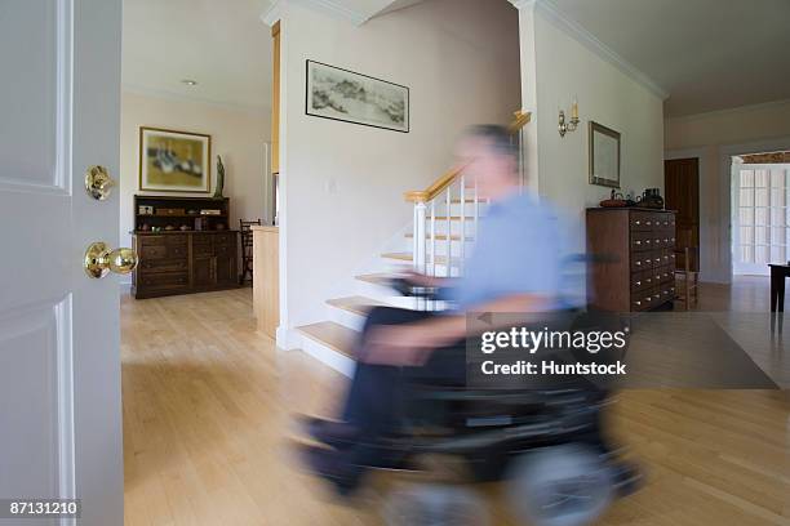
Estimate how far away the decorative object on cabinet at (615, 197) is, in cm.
394.5
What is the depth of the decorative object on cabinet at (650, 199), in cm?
464.5
